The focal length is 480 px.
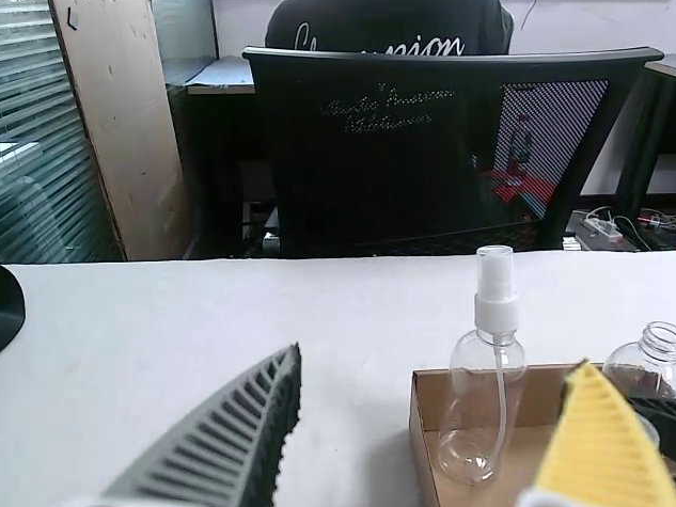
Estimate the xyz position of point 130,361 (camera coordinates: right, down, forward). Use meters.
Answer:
(-0.199, 0.103, 0.467)

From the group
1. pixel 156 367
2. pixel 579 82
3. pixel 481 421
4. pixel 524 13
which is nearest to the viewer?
pixel 481 421

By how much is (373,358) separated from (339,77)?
37.0cm

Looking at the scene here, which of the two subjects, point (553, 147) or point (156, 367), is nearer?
point (156, 367)

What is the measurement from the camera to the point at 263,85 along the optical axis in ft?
2.114

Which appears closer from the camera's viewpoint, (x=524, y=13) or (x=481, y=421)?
(x=481, y=421)

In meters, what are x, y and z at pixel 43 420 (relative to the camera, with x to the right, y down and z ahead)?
(-0.248, 0.140, 0.408)

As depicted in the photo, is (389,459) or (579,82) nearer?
(389,459)

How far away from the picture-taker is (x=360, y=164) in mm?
719

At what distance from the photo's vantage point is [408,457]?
0.382 metres

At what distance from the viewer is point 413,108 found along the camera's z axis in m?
0.665

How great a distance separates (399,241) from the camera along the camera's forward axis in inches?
31.73

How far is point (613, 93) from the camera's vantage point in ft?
2.166

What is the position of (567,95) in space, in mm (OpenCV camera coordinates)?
(309, -213, 662)

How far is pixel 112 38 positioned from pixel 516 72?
2.681 feet

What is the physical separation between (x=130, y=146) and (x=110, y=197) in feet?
0.467

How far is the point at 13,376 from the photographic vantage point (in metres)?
0.445

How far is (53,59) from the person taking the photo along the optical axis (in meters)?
0.849

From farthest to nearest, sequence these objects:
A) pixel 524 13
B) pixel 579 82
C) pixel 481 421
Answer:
pixel 524 13 → pixel 579 82 → pixel 481 421

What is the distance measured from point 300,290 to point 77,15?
0.716 metres

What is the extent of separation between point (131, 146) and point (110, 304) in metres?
0.665

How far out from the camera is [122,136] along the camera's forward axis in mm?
1045

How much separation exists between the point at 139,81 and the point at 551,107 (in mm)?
905
